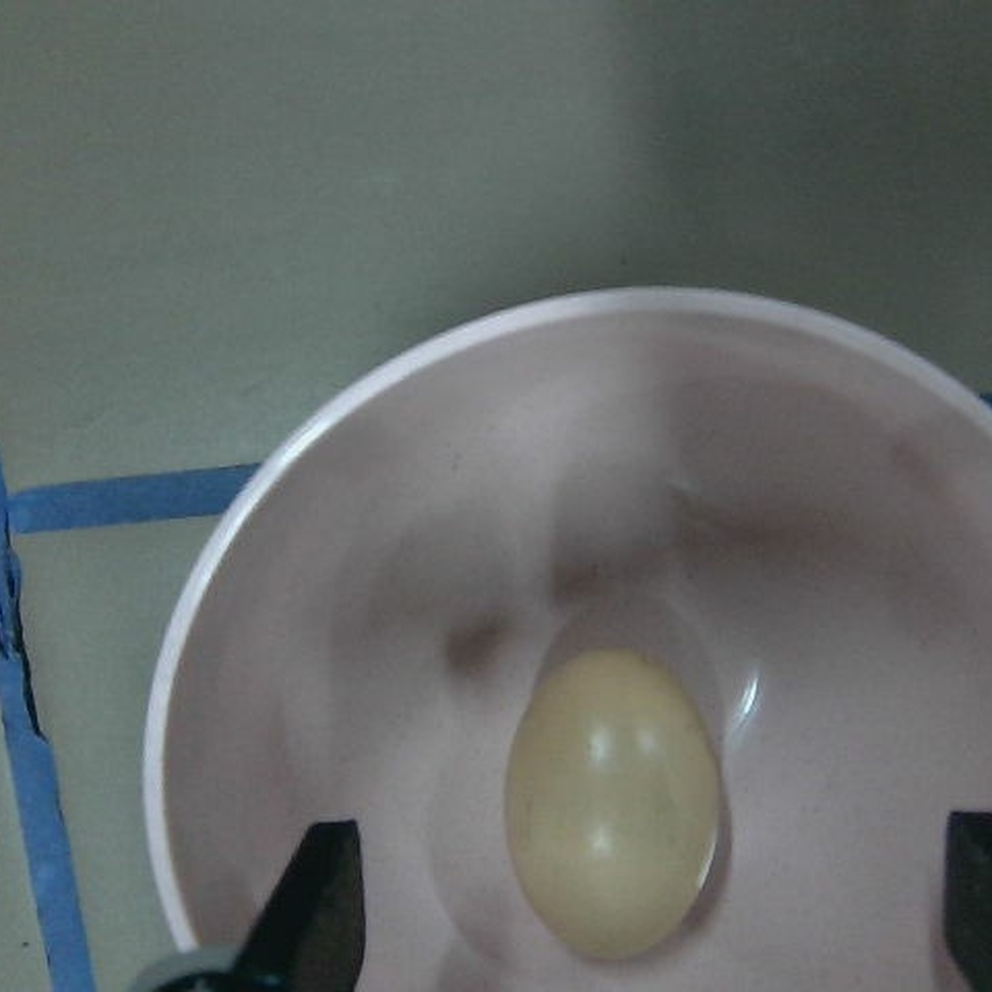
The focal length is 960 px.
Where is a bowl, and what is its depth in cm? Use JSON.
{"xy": [728, 486], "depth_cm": 19.6}
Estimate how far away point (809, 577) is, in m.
0.20
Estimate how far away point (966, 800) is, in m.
0.18
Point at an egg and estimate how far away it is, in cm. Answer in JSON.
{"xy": [610, 804], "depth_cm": 17.8}
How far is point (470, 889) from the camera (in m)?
0.20
